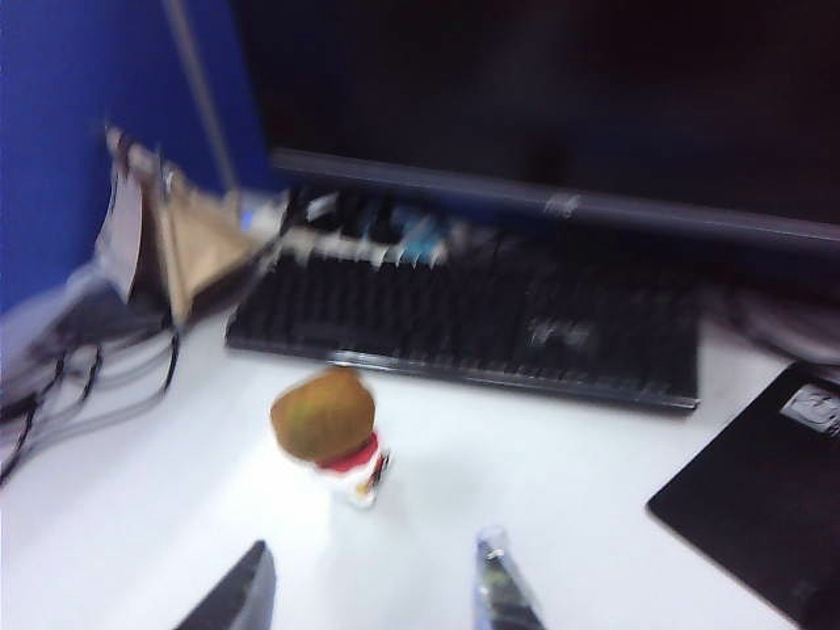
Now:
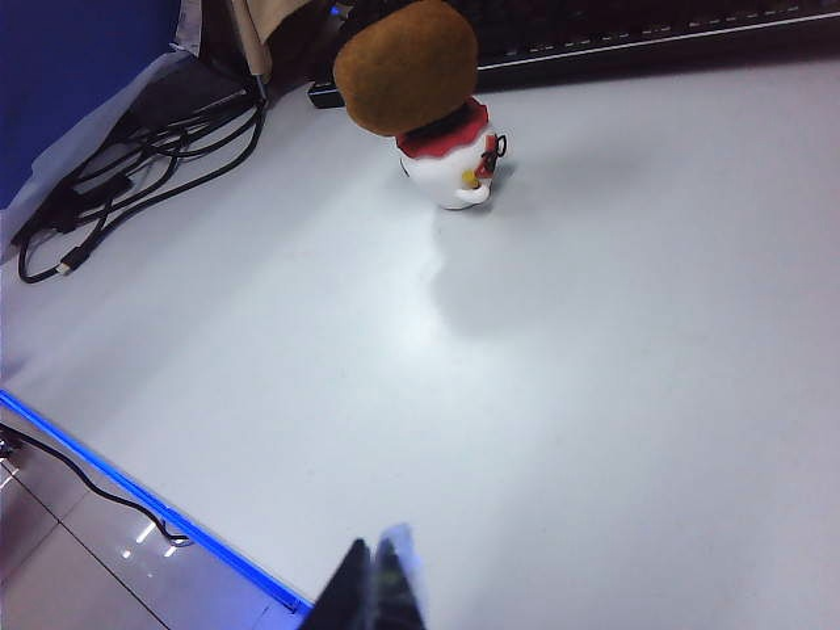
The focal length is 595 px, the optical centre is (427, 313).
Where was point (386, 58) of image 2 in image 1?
[314, 422]
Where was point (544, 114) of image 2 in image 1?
[416, 412]
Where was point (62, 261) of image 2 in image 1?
out of view
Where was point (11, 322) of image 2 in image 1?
out of view
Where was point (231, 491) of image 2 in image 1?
out of view
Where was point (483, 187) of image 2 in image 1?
[370, 494]
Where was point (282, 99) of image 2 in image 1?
[198, 324]
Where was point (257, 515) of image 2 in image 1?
out of view
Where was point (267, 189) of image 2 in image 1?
[183, 437]
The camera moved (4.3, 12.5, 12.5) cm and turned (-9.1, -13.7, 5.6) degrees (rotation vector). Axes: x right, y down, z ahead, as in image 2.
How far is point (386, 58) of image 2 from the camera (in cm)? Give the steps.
Same point in image 1: (314, 422)
Lens distortion: small
With the camera's turn undone = (314, 422) rotated by (9.1, 13.7, -5.6) degrees = (465, 328)
Shift in y = 328 - 58 = 270 px
Pixels from centre = 328 - 313 = 15 px
Depth = (focal length * move down - pixels from centre * move ahead) / shift = (595 * 12.5 - 15 * 12.5) / 270 = (7437.5 - 187.5) / 270 = 7250 / 270 = 26.9 cm
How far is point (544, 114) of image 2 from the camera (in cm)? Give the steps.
Same point in image 1: (416, 412)
Lens distortion: small
With the camera's turn undone = (416, 412) rotated by (9.1, 13.7, -5.6) degrees = (565, 311)
Shift in y = 311 - 114 = 197 px
Pixels from centre = 311 - 313 = -2 px
Depth = (focal length * move down - pixels from centre * move ahead) / shift = (595 * 12.5 - (-2) * 12.5) / 197 = (7437.5 - (-25)) / 197 = 7462.5 / 197 = 37.9 cm
